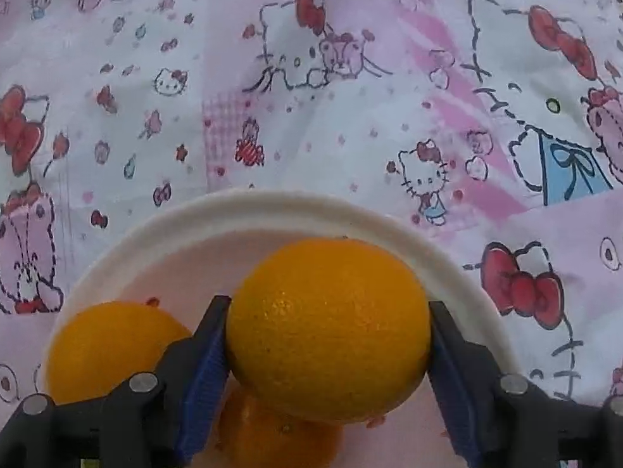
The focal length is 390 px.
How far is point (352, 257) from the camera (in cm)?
10.5
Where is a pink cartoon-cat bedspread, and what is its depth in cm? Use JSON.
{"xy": [453, 23], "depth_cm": 20.2}
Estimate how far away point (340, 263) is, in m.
0.102
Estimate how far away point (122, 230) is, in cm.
15.3
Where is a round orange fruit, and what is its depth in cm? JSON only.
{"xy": [330, 324], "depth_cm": 9.1}
